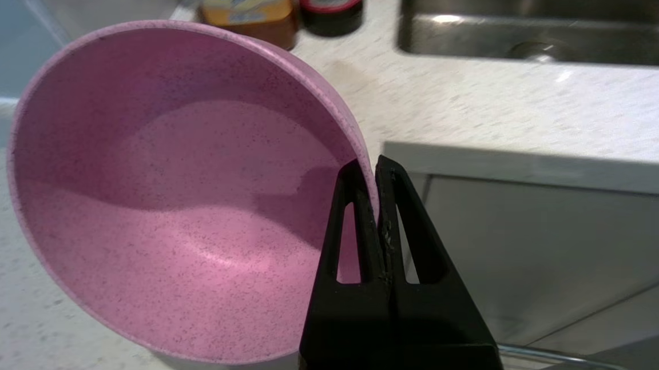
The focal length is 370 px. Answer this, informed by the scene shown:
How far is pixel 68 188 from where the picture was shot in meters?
0.15

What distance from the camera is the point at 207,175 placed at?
177 mm

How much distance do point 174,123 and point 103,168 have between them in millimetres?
34

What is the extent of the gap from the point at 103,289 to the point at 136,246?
2.2 centimetres

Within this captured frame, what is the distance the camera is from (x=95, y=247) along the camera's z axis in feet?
0.51

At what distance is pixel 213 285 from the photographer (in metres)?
0.17

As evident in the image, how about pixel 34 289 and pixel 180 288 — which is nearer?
pixel 180 288

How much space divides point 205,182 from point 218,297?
54mm

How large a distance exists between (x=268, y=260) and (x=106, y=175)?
0.260 feet

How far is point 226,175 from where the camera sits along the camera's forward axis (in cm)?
17.8

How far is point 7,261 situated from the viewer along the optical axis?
0.880 ft

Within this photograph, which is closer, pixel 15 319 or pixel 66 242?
pixel 66 242

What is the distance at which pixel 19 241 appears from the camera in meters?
0.28

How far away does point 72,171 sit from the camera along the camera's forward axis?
0.489 ft

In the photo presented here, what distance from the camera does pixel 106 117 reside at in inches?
5.87

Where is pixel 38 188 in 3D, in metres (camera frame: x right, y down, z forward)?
(-0.107, 0.001, 0.139)

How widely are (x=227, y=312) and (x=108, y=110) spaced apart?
0.10 m

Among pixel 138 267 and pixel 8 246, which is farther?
pixel 8 246

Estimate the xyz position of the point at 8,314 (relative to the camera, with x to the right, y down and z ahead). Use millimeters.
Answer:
(-208, 84, 246)

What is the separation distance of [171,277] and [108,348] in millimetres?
99

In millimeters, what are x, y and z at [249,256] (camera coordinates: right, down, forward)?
(-39, 35, 183)
